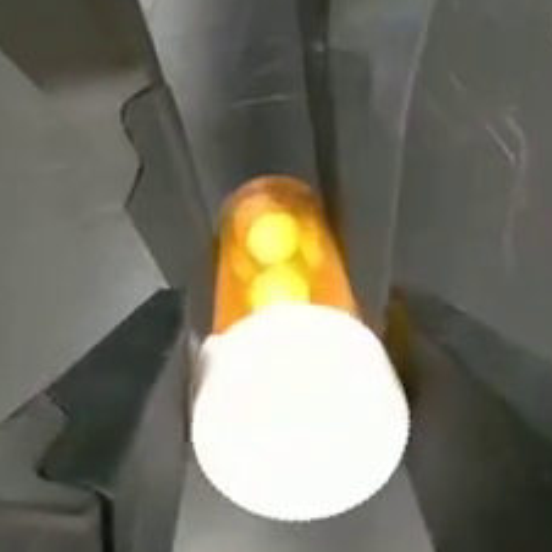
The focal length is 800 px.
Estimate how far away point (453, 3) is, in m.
0.289
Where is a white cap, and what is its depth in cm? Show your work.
Location: (299, 426)
Opposite edges: (202, 461), (392, 366)
Apparent size = √((392 - 202)² + (461 - 366)²) = 212 px
Physical size ≈ 2.4 cm
Depth = focal length · physical size / apparent size = 800 · 2.4 / 212 = 9.1 cm
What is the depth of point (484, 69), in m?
0.284
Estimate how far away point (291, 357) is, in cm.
8.9
